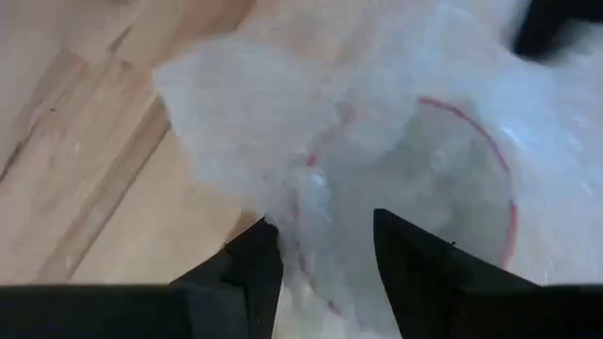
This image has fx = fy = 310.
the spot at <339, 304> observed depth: 21 cm.
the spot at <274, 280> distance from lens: 8 cm.
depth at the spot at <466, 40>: 23 cm.
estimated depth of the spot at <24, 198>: 19 cm.
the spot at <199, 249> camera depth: 20 cm.
